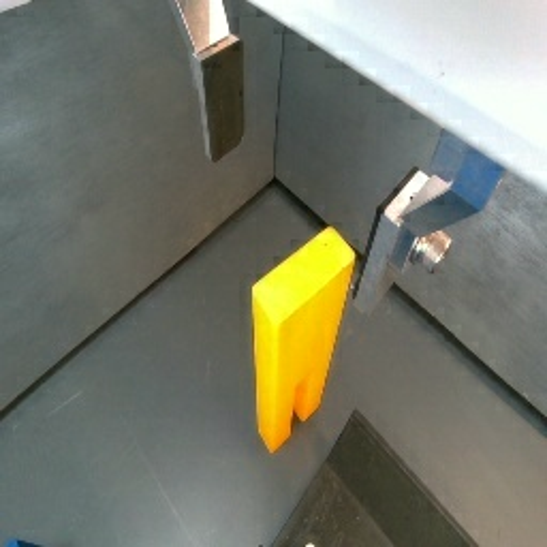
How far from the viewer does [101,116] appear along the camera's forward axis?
310 mm

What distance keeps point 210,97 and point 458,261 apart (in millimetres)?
279

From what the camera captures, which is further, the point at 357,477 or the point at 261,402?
the point at 357,477

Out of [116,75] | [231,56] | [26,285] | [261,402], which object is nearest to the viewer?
[231,56]

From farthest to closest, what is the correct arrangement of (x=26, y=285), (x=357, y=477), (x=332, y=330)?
(x=26, y=285) > (x=357, y=477) > (x=332, y=330)

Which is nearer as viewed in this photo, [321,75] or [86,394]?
[86,394]

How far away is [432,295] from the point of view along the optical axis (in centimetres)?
31.9

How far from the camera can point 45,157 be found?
0.944 feet

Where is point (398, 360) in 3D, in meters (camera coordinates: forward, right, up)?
(0.310, 0.122, -0.059)

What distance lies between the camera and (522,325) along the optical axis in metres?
0.284

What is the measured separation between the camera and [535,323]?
0.918 ft

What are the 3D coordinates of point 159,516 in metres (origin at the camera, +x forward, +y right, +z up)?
(0.251, -0.081, -0.136)

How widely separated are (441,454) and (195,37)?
0.942 ft

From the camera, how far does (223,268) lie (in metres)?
0.359

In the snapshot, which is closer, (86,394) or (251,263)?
(86,394)

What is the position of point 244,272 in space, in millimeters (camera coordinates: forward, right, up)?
(357, -24, 3)

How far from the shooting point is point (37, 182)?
0.937 feet

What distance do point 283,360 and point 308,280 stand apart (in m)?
0.036

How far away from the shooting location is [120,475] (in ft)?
0.864

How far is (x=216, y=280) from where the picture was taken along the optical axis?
352 millimetres

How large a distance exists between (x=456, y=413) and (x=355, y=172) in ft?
0.659

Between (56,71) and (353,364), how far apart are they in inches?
12.95

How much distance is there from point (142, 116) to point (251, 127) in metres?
0.122
